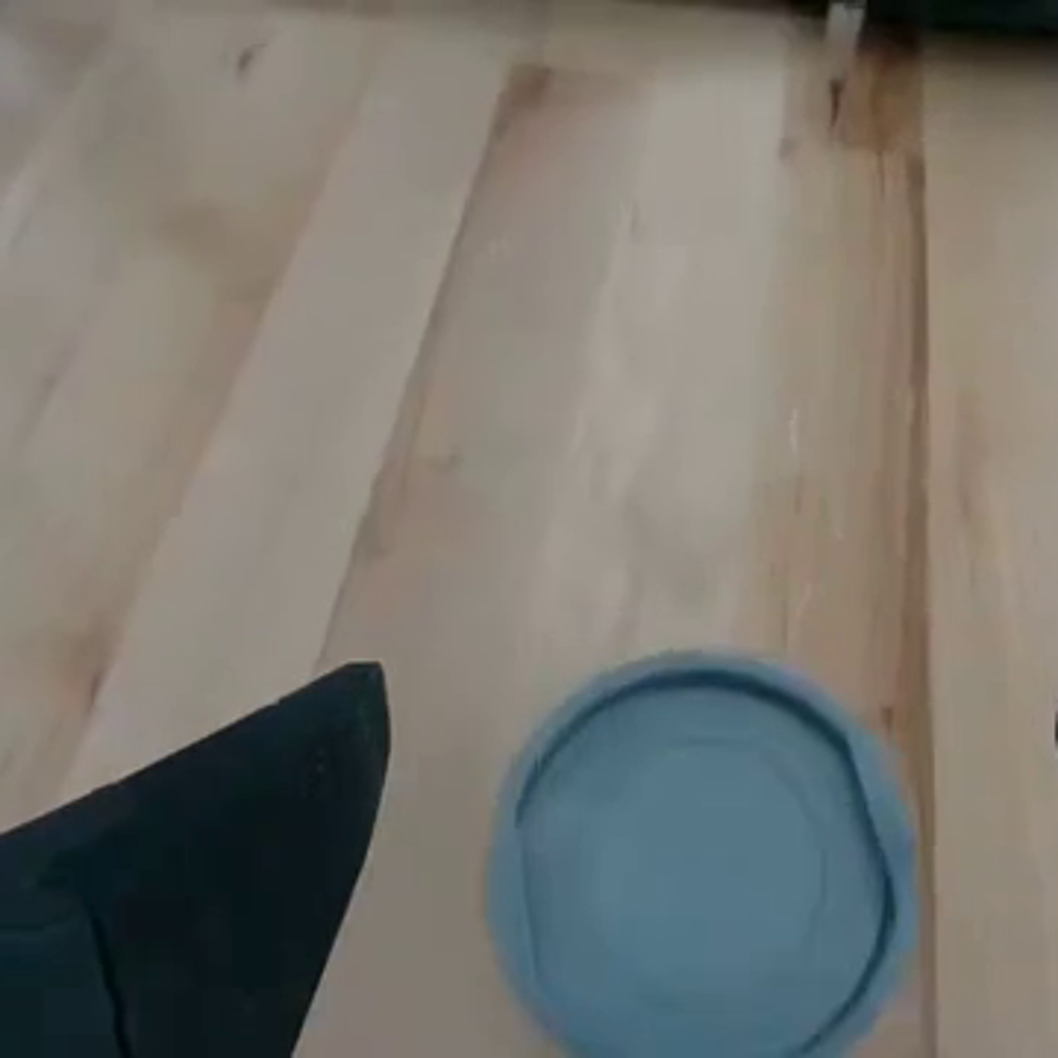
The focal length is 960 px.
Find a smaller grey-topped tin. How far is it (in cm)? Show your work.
Position in the image: (703, 841)
Edges: (492, 855), (912, 855)
Size in pixels = 912 - 492 = 420 px
Physical size ≈ 6.4 cm
Depth = focal length × physical size / size in pixels = 960 × 6.4 / 420 = 14.6 cm
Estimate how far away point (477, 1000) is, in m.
0.184
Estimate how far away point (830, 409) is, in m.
0.256
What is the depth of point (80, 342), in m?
0.260
